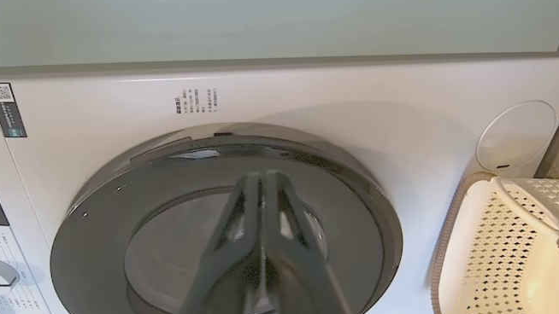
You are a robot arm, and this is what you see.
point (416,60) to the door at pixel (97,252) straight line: 45.5 cm
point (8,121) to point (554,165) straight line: 70.1 cm
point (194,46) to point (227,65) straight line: 4.4 cm
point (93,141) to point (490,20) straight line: 45.3 cm
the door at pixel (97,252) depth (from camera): 53.3 cm
